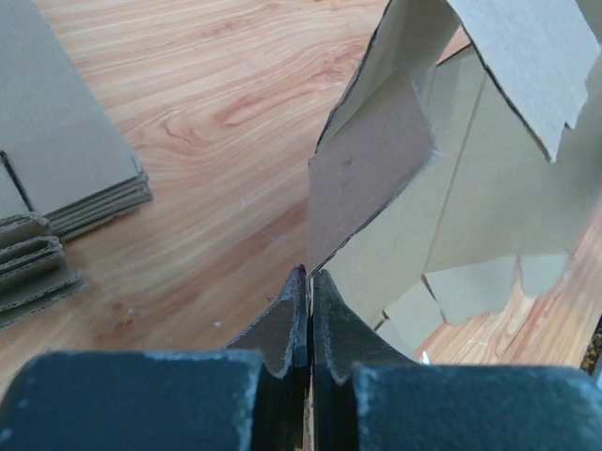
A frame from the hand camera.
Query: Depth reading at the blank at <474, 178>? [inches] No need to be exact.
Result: It's roughly 9 inches from the lens.
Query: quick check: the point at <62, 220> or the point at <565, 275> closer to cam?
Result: The point at <62, 220> is the nearer one.
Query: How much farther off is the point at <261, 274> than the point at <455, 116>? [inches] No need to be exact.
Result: My estimate is 3 inches.
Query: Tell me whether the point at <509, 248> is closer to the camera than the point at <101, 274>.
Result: No
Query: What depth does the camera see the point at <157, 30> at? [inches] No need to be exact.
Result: I'd say 13 inches.
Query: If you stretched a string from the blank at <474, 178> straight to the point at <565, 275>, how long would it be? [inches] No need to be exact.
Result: Roughly 10 inches.
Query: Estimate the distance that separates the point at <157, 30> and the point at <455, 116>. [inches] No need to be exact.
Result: ~10 inches
